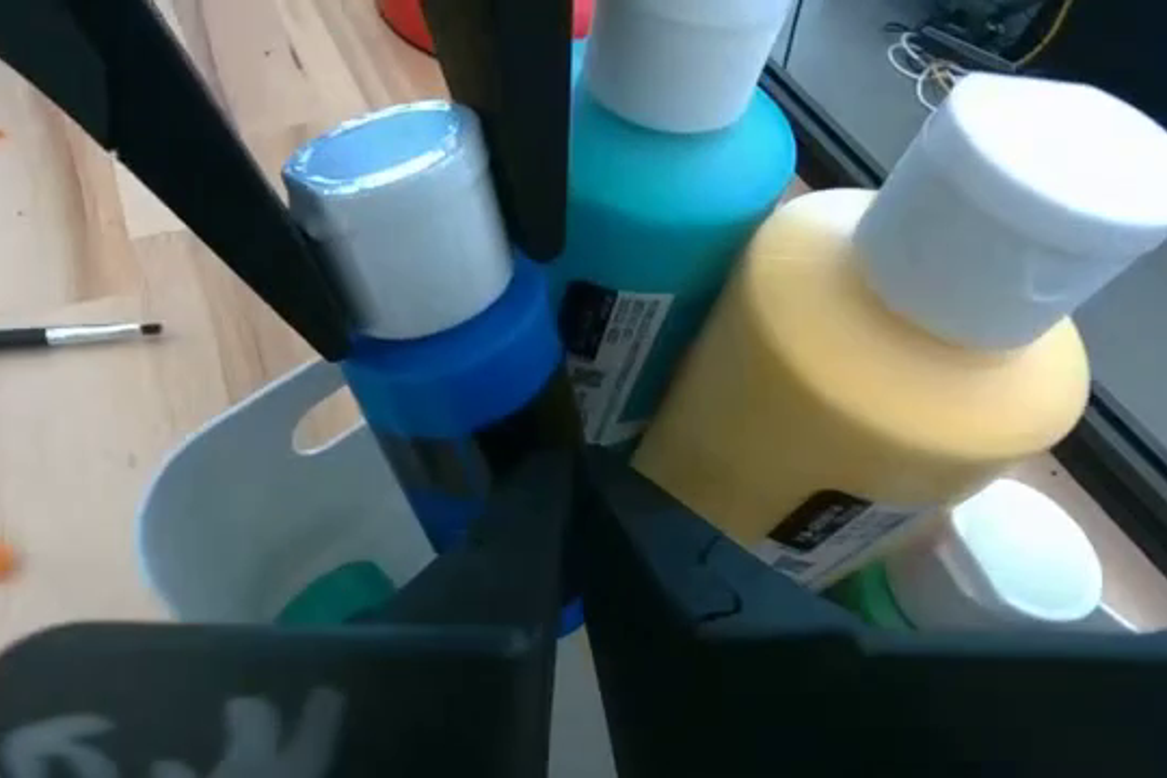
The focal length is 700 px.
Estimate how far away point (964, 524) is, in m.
0.122
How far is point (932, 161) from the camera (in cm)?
7.9
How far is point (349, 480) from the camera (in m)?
0.193
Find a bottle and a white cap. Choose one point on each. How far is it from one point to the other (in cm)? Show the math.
Bottle: pixel (887, 370), depth ≈ 8.9 cm
White cap: pixel (1044, 184), depth ≈ 7.2 cm
Gap in the image plane ≈ 2.0 cm
Depth gap = 8.9 - 7.2 = 1.7 cm
Straight-line distance = √(gap in the image plane² + depth gap²) = √(2.0² + 1.7²) = 2.6 cm
